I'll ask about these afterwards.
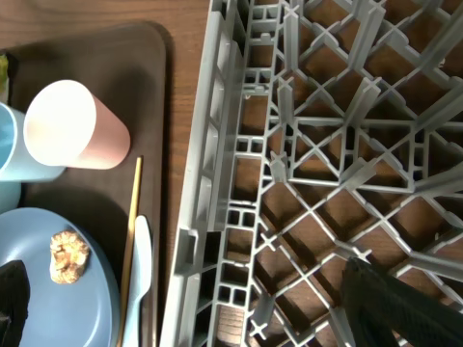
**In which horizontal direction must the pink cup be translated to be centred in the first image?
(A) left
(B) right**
B

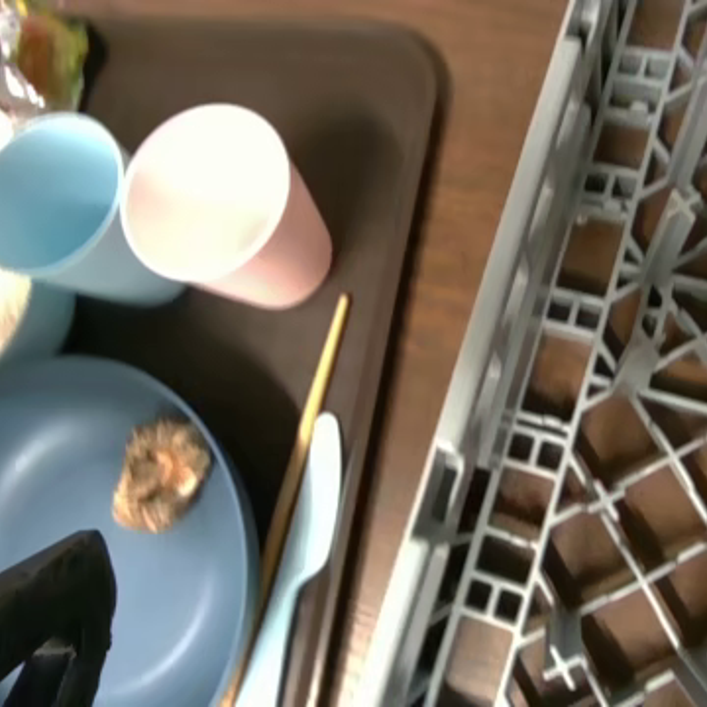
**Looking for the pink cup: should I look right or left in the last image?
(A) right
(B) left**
B

